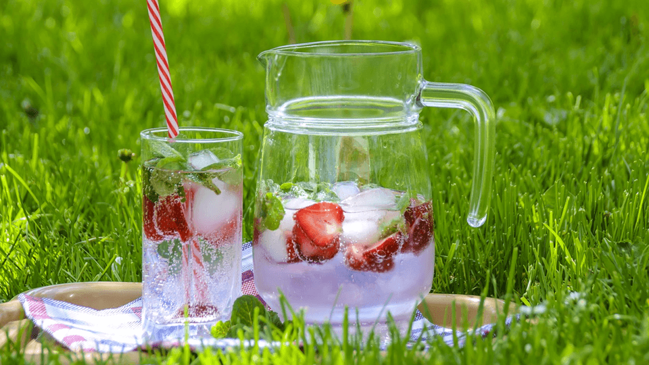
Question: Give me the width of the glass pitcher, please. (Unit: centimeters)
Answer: about 15.5 centimetres

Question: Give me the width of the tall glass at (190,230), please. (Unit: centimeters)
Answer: about 6.7 centimetres

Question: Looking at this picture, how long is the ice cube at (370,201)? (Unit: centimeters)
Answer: about 3.7 centimetres

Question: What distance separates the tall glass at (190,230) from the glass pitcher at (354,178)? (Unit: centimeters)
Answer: about 11.6 centimetres

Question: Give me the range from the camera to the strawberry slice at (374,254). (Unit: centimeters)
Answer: about 75.0 centimetres

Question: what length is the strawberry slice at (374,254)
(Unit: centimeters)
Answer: about 3.8 centimetres

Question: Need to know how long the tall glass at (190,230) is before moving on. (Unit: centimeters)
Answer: about 14.1 centimetres

